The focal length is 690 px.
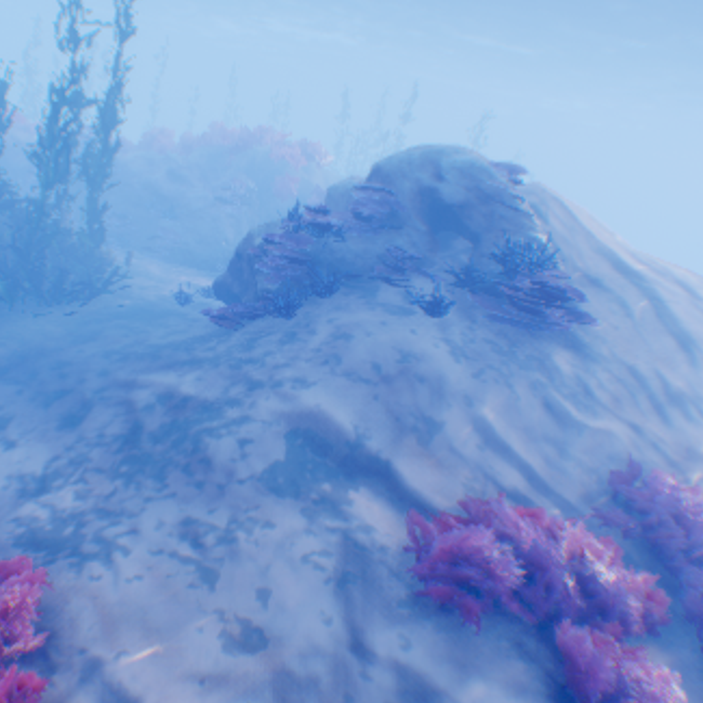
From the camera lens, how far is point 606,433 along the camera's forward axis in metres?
9.78

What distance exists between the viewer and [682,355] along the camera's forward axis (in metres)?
11.5

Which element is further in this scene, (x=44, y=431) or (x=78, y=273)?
(x=78, y=273)

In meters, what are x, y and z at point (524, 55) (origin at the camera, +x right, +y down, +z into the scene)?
(10.87, -19.20, 45.19)

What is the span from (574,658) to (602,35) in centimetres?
3693

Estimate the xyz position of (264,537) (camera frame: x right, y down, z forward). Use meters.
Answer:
(-0.92, 1.88, 7.13)

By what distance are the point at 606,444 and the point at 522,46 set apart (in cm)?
3909

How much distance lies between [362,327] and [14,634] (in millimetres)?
5945

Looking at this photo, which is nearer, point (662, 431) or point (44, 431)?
point (44, 431)

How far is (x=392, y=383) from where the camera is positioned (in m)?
9.18

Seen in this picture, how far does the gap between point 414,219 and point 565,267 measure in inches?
103

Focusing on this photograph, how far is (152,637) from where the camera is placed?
609 cm

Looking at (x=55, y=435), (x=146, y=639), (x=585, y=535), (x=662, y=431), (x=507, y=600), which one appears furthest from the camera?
(x=662, y=431)

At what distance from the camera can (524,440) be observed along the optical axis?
30.4 feet

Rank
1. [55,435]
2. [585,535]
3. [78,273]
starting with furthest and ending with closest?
1. [78,273]
2. [55,435]
3. [585,535]

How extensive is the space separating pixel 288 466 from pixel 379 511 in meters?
1.14

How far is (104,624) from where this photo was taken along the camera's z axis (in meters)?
6.18

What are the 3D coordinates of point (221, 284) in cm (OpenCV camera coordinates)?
(-268, -137, 1370)

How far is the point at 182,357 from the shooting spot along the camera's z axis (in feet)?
34.0

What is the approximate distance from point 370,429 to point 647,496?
3.28m

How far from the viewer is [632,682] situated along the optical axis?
242 inches

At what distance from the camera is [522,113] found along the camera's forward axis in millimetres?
79409
